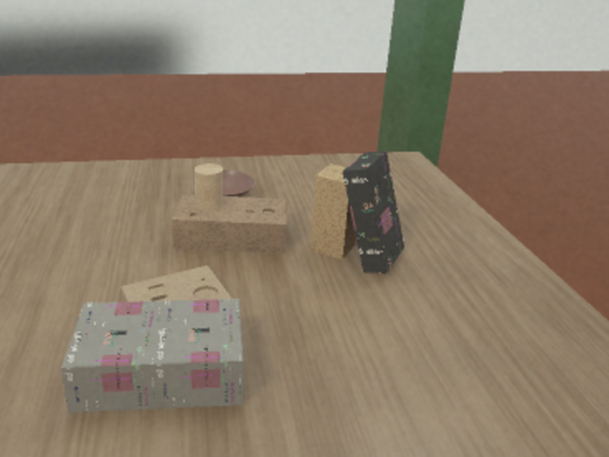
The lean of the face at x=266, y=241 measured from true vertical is 0°.
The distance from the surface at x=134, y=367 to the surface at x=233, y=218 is 25.3 cm.
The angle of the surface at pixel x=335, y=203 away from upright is 0°.
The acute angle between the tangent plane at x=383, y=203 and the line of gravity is 17°.
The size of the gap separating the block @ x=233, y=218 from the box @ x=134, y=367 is 15.3 cm.
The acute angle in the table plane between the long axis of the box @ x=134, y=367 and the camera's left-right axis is 9°.
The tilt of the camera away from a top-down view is 61°.
